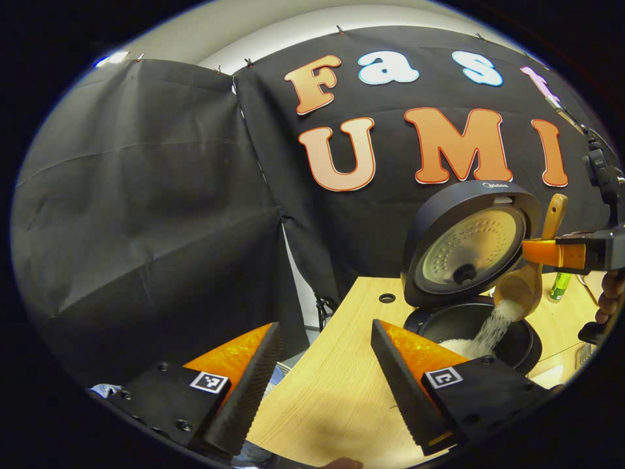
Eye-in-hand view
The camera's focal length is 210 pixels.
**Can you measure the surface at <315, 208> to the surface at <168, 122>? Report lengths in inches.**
31.2 in

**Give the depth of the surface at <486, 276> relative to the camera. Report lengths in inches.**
10.7 in

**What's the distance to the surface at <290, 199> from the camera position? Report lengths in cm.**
101.1 cm

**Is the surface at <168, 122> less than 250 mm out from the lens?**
no

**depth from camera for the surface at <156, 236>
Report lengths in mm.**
500 mm

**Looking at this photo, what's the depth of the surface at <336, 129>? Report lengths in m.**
0.732 m

